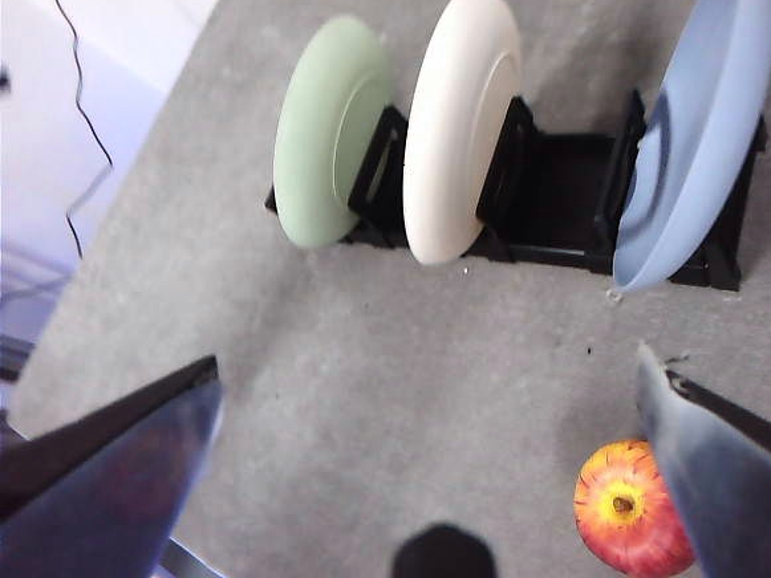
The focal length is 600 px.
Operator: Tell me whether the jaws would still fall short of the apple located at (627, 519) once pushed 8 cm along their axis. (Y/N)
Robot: Y
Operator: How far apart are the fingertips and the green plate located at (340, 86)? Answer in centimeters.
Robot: 35.8 cm away.
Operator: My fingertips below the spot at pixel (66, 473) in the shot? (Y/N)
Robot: N.
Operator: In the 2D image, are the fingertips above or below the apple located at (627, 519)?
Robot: In the 2D image, the fingertips are above the apple located at (627, 519).
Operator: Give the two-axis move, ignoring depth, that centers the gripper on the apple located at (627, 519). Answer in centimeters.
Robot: 10.2 cm to the right and 17.2 cm down, then it's aligned.
